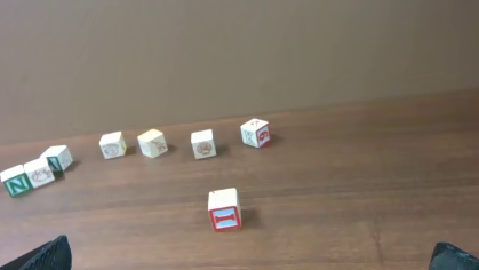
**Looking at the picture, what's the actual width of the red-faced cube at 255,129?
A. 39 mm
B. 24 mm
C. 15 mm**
A

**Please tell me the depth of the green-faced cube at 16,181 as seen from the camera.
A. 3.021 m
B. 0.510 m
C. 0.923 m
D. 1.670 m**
B

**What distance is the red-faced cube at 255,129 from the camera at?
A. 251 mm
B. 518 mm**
B

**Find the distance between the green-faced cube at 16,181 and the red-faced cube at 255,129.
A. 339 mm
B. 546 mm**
A

